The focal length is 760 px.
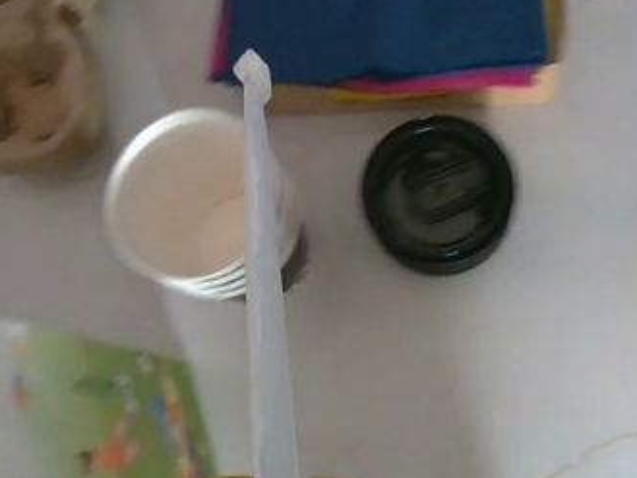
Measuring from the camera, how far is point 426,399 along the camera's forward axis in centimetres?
48.1

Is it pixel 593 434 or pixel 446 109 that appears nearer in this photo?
pixel 593 434

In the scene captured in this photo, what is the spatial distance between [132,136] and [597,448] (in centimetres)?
37.8

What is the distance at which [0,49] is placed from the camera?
52.5 centimetres

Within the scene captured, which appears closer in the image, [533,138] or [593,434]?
[593,434]

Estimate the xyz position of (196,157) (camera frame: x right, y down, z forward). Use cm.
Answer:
(-6.8, -4.5, 41.8)

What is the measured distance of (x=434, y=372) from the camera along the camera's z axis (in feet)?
1.590

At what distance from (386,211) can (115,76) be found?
25.4cm

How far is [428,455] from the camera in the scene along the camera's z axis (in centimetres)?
47.3

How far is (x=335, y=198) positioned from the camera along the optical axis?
20.60 inches

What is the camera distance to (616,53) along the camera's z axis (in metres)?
0.514

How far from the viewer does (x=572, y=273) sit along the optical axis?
0.484 m

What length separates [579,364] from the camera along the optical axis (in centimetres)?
47.1

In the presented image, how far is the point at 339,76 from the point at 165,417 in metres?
0.229

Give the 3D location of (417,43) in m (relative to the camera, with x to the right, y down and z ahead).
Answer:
(0.059, -0.119, 0.466)

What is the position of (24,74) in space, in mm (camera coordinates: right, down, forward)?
(-217, -121, 546)

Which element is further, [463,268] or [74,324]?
[74,324]

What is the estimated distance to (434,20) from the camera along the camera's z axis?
1.540ft

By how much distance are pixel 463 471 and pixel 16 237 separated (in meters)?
0.358

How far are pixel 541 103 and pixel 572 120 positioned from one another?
2.3 centimetres

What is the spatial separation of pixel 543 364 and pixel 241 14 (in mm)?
291
